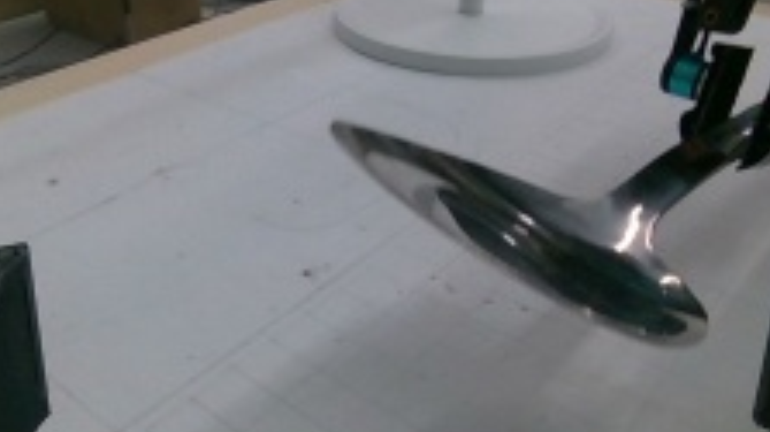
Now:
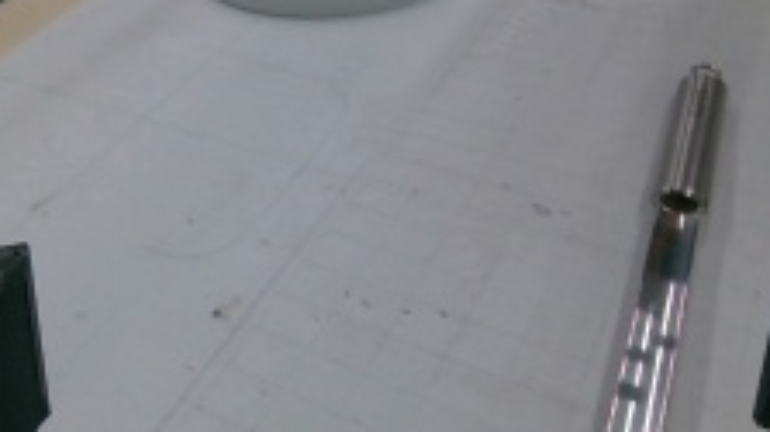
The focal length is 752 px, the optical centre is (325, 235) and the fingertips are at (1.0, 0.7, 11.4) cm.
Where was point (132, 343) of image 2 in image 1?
[224, 283]
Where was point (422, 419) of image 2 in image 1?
[490, 387]
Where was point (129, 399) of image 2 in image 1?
[211, 324]
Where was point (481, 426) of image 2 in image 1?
[548, 403]
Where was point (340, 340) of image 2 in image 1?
[419, 312]
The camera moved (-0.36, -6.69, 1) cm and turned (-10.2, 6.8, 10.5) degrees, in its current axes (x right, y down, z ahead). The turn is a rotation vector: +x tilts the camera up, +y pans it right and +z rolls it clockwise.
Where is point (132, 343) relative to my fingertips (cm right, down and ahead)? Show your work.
Match in image 1: (224, 283)
Lens distortion: small
Corrected for the turn = (224, 283) rotated by (10.2, -6.8, -10.5) degrees = (130, 175)
Disparity in y = 175 − 343 = -168 px
Pixels from centre = 175 − 235 = -60 px
Depth = (focal length × move down − pixels from centre × move ahead) / disparity = (752 × (-6.69) − (-60) × 1) / (-168) = (-5030.88 − (-60)) / (-168) = -4970.88 / (-168) = 29.6 cm
Right of the camera = (x − centre x) × depth / focal length = (132 − 325) × 29.6 / 752 = -7.6 cm
Down from the camera = (y − centre y) × depth / focal length = (343 − 235) × 29.6 / 752 = 4.3 cm
Offset = (right, down, depth) − fingertips = (-7.6, 4.3, 29.6) − (1.0, 0.7, 11.4) = (-8.6, 3.6, 18.2) cm
Between the fingers? no
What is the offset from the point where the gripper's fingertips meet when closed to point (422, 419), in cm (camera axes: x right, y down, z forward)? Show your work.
Match in image 1: (490, 387)
Lens distortion: small
Corrected for the turn = (490, 387) rotated by (10.2, -6.8, -10.5) degrees = (409, 227)
Disparity in y = 227 − 419 = -192 px
Pixels from centre = 227 − 235 = -8 px
Depth = (focal length × move down − pixels from centre × move ahead) / disparity = (752 × (-6.69) − (-8) × 1) / (-192) = (-5030.88 − (-8)) / (-192) = -5022.88 / (-192) = 26.2 cm
Right of the camera = (x − centre x) × depth / focal length = (422 − 325) × 26.2 / 752 = 3.4 cm
Down from the camera = (y − centre y) × depth / focal length = (419 − 235) × 26.2 / 752 = 6.4 cm
Offset = (right, down, depth) − fingertips = (3.4, 6.4, 26.2) − (1.0, 0.7, 11.4) = (2.4, 5.7, 14.8) cm
Between the fingers? no
